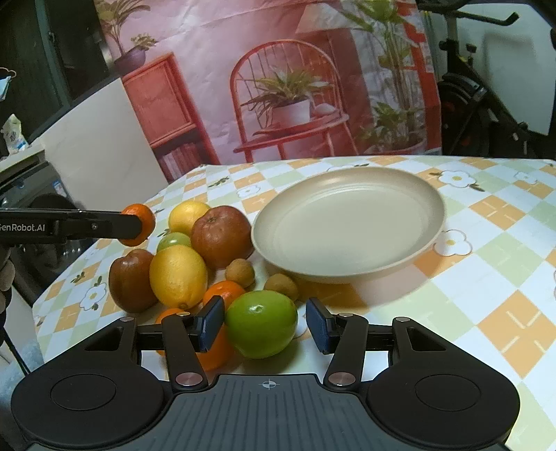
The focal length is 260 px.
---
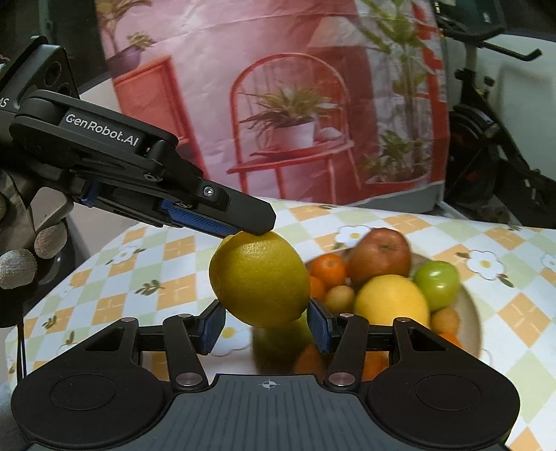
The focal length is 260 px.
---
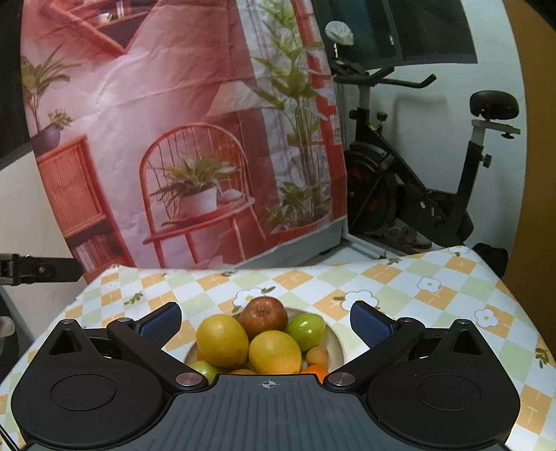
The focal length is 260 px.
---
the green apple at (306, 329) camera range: 11 in.
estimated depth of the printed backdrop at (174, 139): 31 in.
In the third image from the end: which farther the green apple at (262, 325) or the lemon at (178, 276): The lemon.
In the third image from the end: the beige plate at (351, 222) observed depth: 10 in.
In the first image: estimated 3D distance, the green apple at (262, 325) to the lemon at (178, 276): 4 in.
